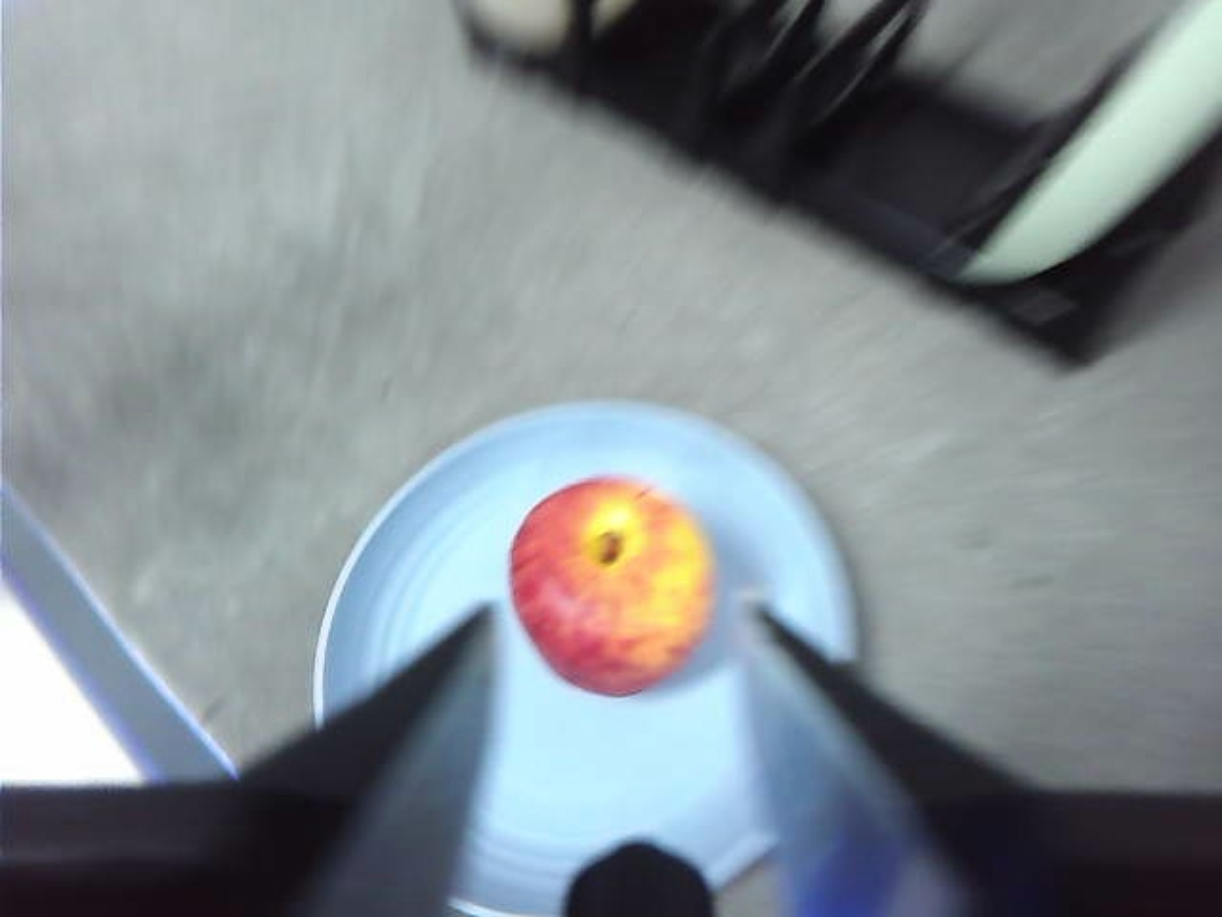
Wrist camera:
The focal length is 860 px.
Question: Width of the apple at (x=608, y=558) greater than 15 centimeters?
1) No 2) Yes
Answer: 1

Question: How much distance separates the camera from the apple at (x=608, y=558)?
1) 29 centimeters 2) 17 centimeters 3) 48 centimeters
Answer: 1

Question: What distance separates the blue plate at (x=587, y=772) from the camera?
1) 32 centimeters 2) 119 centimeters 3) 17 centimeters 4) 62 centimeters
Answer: 1

